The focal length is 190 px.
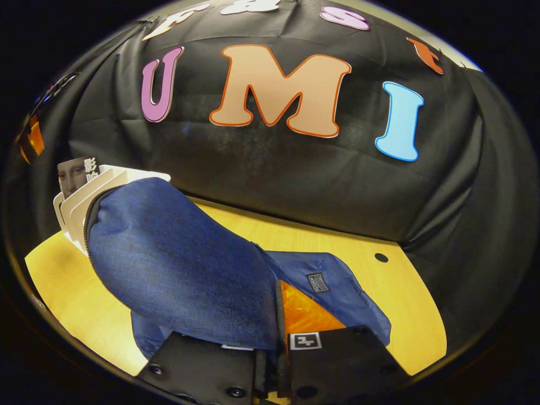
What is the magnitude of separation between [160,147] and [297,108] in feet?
1.563

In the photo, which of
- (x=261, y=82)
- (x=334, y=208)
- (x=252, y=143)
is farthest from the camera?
(x=334, y=208)

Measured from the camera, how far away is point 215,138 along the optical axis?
0.496 metres

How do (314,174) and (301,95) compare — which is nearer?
(301,95)

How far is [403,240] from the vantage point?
1.943 feet

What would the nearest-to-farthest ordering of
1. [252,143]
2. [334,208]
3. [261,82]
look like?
[261,82], [252,143], [334,208]

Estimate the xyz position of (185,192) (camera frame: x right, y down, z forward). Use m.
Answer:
(-0.312, -0.043, 0.621)

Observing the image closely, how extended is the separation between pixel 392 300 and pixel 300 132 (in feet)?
1.873

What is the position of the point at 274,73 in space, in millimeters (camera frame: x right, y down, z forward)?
(8, -385, 364)

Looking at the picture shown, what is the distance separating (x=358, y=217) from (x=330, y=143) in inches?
11.84

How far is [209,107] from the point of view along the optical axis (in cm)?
44.4

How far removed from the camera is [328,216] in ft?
1.913

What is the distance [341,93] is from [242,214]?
0.541 m

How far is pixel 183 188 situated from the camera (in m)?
0.606

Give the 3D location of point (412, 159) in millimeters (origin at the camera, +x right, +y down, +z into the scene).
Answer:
(463, -165, 441)

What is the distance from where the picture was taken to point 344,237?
1.951 ft

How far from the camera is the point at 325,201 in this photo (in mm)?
557

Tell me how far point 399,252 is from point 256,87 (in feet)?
2.595

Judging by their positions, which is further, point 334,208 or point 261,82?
point 334,208

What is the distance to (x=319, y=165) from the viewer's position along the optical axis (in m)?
0.503

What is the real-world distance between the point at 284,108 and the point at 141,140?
0.533 meters

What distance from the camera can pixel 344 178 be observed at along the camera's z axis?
0.513m

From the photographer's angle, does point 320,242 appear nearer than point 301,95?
No
